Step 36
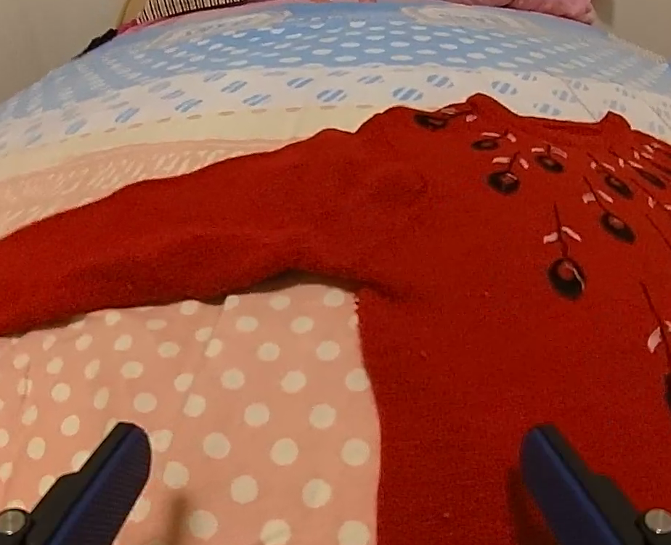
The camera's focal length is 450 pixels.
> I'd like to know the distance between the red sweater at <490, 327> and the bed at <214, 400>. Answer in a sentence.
From the red sweater at <490, 327> to the bed at <214, 400> it is 10.7 cm.
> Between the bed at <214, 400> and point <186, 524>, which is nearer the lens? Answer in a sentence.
Looking at point <186, 524> and the bed at <214, 400>, the camera sits closer to point <186, 524>.
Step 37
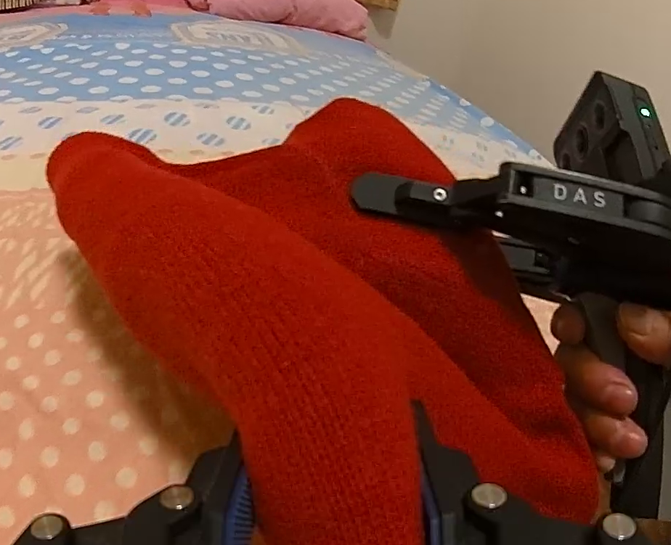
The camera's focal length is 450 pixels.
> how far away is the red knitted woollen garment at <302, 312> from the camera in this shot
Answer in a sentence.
The z-distance from the camera to the red knitted woollen garment at <302, 312> is 10.8 cm.
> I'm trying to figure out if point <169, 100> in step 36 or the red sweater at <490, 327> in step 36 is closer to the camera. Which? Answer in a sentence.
Measured from the camera, the closer of point <169, 100> in step 36 and the red sweater at <490, 327> in step 36 is the red sweater at <490, 327> in step 36.
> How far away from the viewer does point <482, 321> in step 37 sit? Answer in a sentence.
Measured from the camera, point <482, 321> in step 37 is 17.7 cm away.
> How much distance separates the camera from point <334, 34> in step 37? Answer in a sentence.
The camera's distance to point <334, 34> in step 37 comes out to 128.6 cm.
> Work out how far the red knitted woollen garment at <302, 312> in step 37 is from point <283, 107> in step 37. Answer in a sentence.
The direct distance between the red knitted woollen garment at <302, 312> in step 37 and point <283, 107> in step 37 works out to 52.3 cm.
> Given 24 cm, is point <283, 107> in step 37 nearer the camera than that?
no
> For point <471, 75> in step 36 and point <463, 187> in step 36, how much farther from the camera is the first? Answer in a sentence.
The depth of point <471, 75> in step 36 exceeds that of point <463, 187> in step 36 by 19.9 cm.
